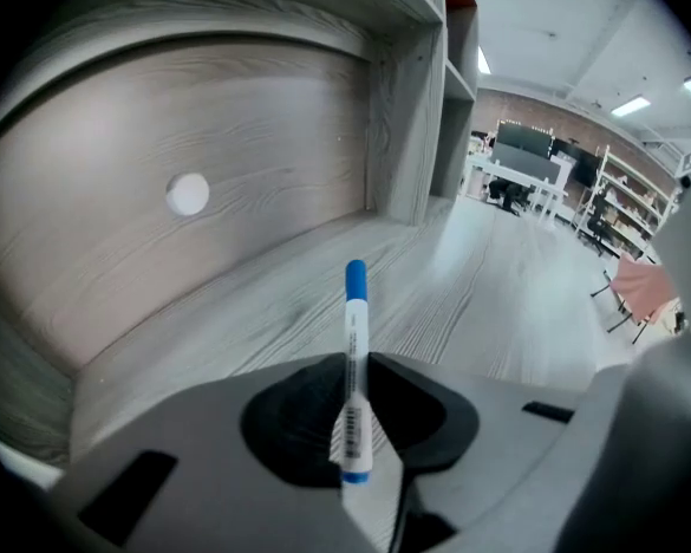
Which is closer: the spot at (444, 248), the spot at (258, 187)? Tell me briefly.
The spot at (258, 187) is nearer.
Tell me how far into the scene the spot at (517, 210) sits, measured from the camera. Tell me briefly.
The spot at (517, 210) sits about 209.2 cm away.
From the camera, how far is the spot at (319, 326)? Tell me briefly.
Depth: 15.1 cm.
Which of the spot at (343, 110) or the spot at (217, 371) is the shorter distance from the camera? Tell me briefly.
The spot at (217, 371) is closer.
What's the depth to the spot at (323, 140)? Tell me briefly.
21.6 cm, roughly.
